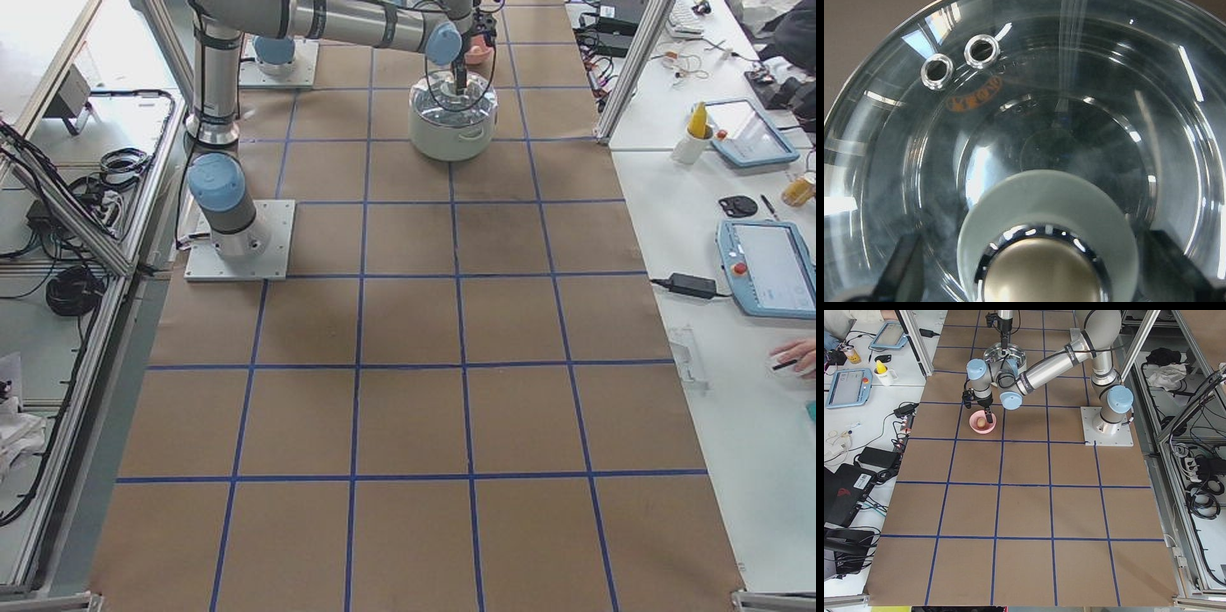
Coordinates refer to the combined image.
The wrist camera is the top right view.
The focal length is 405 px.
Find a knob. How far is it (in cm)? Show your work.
Pixel: (1044, 282)
Opposite edges: (987, 271), (1095, 271)
Apparent span = 1095 - 987 = 108 px
Real span ≈ 3.4 cm
Distance = focal length · real span / apparent span = 405 · 3.4 / 108 = 12.8 cm
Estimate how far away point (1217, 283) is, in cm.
20.3
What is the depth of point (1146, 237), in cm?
14.0
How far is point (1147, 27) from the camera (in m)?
0.193
